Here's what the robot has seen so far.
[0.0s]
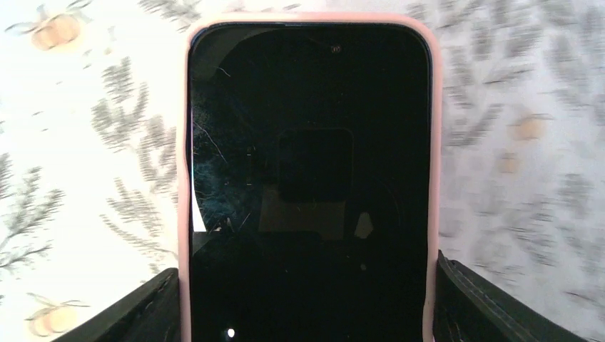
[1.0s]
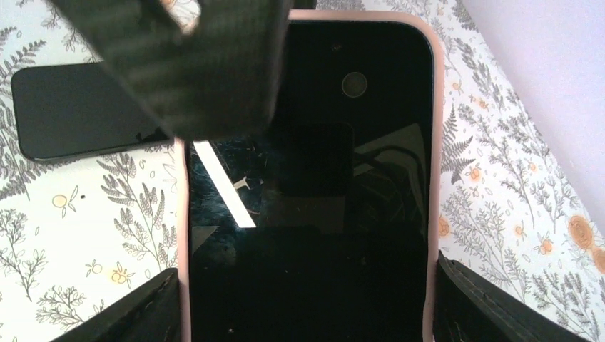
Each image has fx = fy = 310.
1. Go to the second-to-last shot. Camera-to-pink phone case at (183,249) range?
Measured from the camera, the pink phone case at (183,249) is 8.5 cm away.
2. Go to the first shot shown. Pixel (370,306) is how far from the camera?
Pixel (370,306) sits 8.7 cm from the camera.
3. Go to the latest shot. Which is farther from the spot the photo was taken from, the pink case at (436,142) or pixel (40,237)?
Between pixel (40,237) and the pink case at (436,142), the one that lies farther from the camera is pixel (40,237).
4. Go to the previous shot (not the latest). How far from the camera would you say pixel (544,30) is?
Pixel (544,30) is at a depth of 13.5 cm.
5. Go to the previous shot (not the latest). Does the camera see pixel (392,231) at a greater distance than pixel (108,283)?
no
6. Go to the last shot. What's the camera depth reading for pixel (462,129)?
The camera sees pixel (462,129) at a depth of 34.3 cm.
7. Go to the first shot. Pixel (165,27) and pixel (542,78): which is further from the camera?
Between pixel (165,27) and pixel (542,78), the greater distance from the camera belongs to pixel (542,78).
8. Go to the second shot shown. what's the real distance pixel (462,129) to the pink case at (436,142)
From pixel (462,129) to the pink case at (436,142) it is 29.5 cm.
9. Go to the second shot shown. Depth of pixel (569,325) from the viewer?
Judging by eye, pixel (569,325) is 31.8 cm from the camera.
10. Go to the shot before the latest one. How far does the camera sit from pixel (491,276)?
From where the picture was taken, pixel (491,276) is about 13.6 cm away.
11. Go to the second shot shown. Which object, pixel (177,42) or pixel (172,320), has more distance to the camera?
Of pixel (177,42) and pixel (172,320), the one sitting further away is pixel (172,320).
